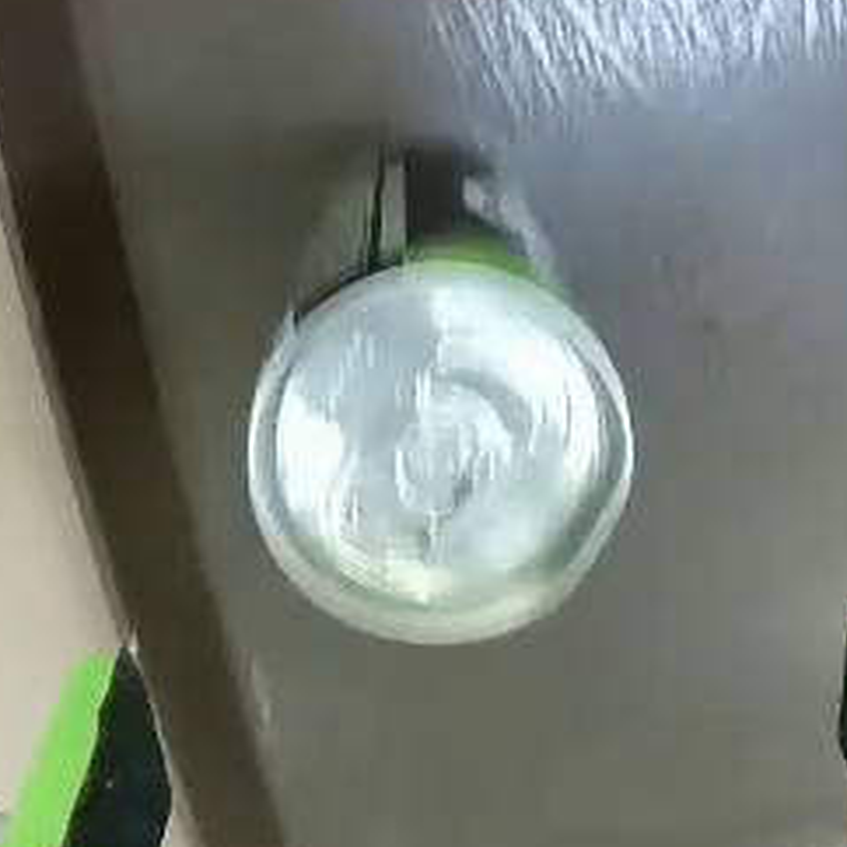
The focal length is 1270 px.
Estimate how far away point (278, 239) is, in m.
0.281
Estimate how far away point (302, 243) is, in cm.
28.2
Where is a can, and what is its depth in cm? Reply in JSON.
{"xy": [439, 414], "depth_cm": 16.9}
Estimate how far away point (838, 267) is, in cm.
29.5
